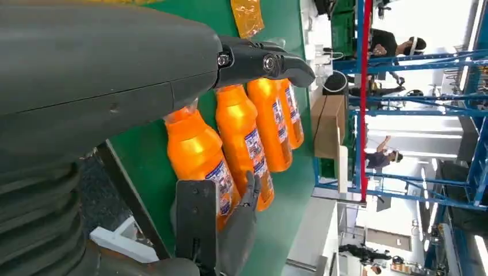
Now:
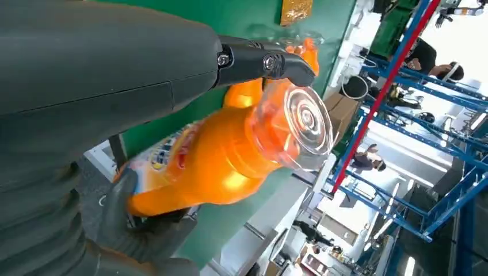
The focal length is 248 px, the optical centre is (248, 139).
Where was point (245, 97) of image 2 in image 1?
[232, 107]
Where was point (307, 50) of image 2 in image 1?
hidden
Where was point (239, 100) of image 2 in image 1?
[228, 113]
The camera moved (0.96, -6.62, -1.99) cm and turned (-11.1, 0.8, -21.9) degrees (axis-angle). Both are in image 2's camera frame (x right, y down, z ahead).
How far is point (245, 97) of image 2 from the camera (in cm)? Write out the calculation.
Match in image 1: (232, 107)
Lens distortion: small
Without the rotation = (232, 107) rotated by (11.1, -0.8, 21.9) degrees = (251, 53)
Parallax in y = 53 - 97 = -44 px
Pixels from centre = 53 - 139 = -86 px
Depth = (focal length * move down - pixels from centre * move ahead) / parallax = (248 * (-6.62) - (-86) * (-1.99)) / (-44) = (-1641.76 - 171.14) / (-44) = -1812.9 / (-44) = 41.2 cm
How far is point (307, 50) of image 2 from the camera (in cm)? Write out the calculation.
Match in image 1: hidden, so can't triangulate
Estimated depth ≈ 53.5 cm
